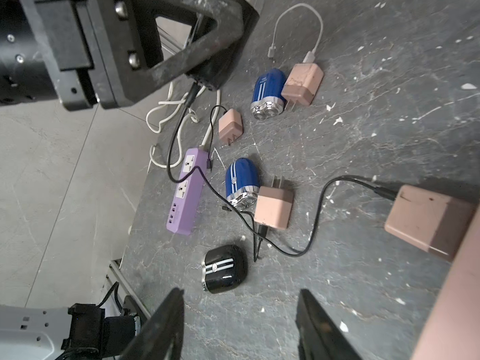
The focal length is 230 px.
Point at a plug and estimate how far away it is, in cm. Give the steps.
Pixel: (275, 198)
Opposite edges: (257, 198), (292, 205)
Span in pixels = √((292 − 257)² + (205 − 198)²) = 36 px
Actual span ≈ 4.5 cm
Distance = focal length × actual span ÷ span in pixels = 230 × 4.5 ÷ 36 = 28.8 cm
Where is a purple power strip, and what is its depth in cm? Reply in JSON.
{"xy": [181, 218], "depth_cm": 42.7}
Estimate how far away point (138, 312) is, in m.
0.487
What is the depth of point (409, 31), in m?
0.247
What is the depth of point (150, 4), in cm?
11.9
